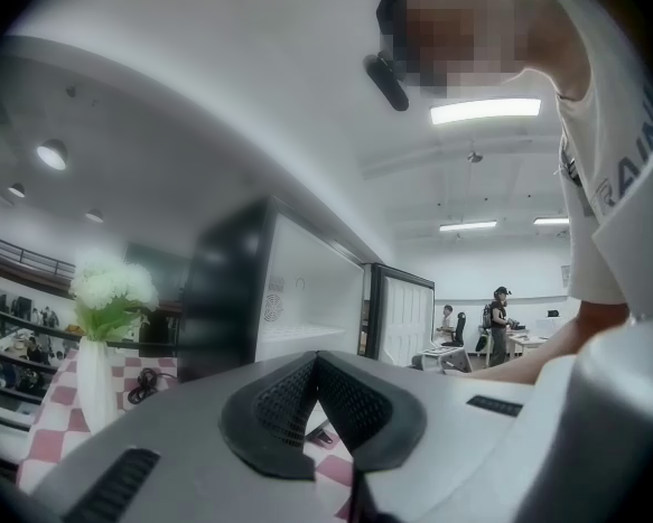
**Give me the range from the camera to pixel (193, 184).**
8.0 feet

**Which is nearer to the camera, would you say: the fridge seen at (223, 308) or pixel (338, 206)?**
the fridge seen at (223, 308)

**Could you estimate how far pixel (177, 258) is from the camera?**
12.4 feet

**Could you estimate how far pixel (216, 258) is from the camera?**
0.9 feet

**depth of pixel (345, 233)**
8.1 feet

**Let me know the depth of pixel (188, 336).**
0.9 feet

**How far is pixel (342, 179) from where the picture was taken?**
7.4 feet

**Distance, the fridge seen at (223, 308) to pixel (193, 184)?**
11.5 feet

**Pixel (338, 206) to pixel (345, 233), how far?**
1.6 feet

